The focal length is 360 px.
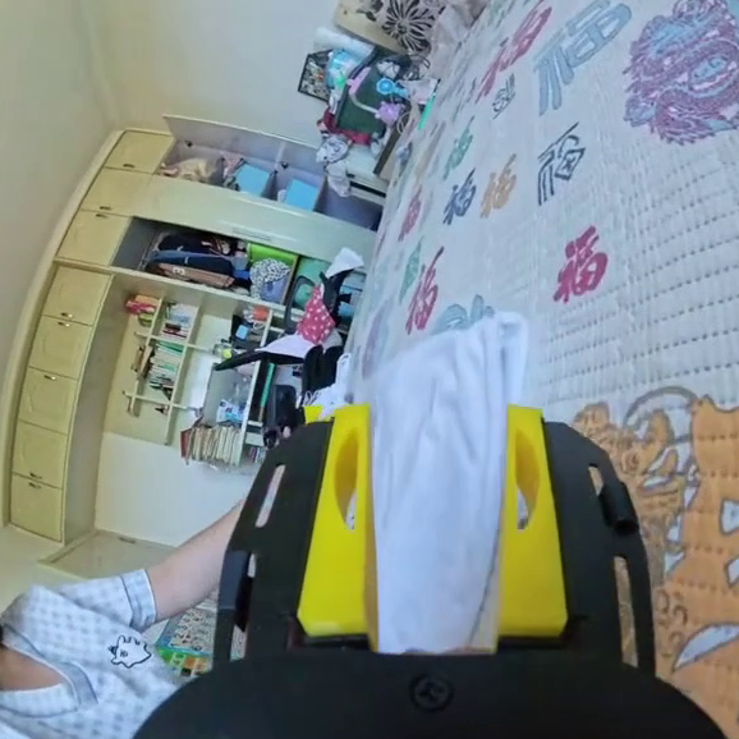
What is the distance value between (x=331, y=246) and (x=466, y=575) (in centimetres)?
282.8

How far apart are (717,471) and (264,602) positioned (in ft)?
0.459

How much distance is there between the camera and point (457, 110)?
616 millimetres

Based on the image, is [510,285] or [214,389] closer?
[510,285]

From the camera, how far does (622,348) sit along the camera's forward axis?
0.453ft

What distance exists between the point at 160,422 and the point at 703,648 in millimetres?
3438

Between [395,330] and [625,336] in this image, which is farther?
[395,330]

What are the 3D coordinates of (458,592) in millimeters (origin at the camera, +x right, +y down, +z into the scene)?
(54, 145, 199)

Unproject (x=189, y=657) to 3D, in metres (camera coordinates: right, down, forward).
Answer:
(-0.983, 1.378, 1.328)

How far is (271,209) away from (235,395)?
1.470 m

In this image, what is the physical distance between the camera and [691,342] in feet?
0.335

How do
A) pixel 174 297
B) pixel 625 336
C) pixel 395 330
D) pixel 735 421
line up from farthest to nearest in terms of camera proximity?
pixel 174 297 → pixel 395 330 → pixel 625 336 → pixel 735 421

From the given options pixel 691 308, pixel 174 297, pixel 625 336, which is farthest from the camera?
pixel 174 297

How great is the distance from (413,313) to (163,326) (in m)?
3.047

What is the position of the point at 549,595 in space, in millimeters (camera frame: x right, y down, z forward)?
(33, 43, 53)

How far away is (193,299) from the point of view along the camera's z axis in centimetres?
276.3

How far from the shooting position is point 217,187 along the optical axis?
260.5cm

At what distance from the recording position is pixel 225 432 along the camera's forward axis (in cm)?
251.0

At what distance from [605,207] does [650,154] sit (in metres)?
0.042

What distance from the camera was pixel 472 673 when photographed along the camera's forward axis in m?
0.039

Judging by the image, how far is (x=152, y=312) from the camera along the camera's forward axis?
112.11 inches

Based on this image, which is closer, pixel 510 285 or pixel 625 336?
pixel 625 336

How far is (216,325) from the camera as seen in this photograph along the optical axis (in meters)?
3.049
